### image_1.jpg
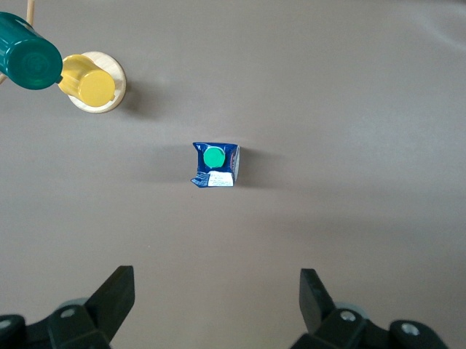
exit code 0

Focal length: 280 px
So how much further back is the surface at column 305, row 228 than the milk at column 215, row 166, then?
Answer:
About 21.2 cm.
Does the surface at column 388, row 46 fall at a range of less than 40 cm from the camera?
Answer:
Nope.
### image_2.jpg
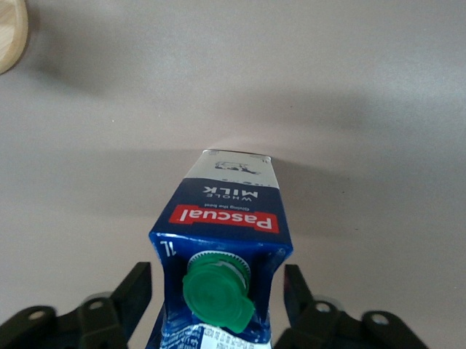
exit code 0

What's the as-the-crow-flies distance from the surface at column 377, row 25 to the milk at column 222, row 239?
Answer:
About 26.4 cm.
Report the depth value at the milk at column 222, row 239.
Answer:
About 13.5 cm.
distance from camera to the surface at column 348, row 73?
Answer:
About 28.3 cm.
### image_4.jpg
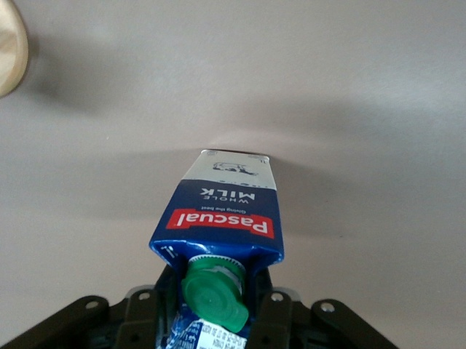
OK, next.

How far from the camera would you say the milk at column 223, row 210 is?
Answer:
About 15.9 cm.
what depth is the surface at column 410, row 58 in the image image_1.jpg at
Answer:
About 60.4 cm.
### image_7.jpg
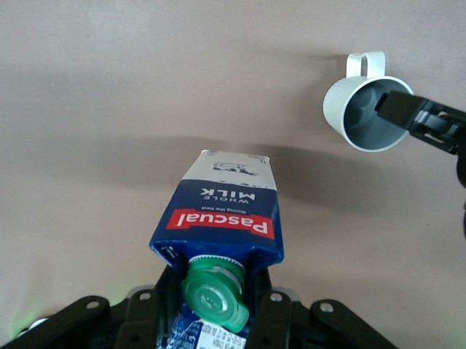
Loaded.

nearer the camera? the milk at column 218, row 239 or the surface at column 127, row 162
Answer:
The milk at column 218, row 239.
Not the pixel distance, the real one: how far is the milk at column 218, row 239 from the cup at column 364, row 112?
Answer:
About 35.1 cm.
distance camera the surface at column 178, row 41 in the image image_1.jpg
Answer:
About 60.9 cm.
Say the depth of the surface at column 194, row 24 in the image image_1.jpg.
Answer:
About 60.5 cm.
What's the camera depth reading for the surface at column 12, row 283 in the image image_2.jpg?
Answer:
About 38.0 cm.
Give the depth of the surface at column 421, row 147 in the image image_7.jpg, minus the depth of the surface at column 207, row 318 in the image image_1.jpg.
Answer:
-25.7 cm.
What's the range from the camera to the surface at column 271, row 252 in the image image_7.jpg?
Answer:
About 12.9 cm.
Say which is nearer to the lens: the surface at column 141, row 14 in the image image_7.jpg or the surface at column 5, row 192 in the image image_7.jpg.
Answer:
The surface at column 141, row 14 in the image image_7.jpg.
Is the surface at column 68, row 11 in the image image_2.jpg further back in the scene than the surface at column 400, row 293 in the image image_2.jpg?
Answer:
Nope.
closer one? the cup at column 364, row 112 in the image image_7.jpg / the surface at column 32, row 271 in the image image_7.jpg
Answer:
The cup at column 364, row 112 in the image image_7.jpg.
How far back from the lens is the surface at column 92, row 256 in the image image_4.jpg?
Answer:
About 37.2 cm.
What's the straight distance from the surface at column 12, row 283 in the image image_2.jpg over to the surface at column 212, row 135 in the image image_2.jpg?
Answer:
About 34.3 cm.
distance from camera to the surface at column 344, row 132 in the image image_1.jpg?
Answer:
About 62.2 cm.
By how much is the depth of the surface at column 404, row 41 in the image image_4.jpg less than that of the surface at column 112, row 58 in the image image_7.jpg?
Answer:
10.4 cm.
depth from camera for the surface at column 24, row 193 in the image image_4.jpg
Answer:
About 35.0 cm.
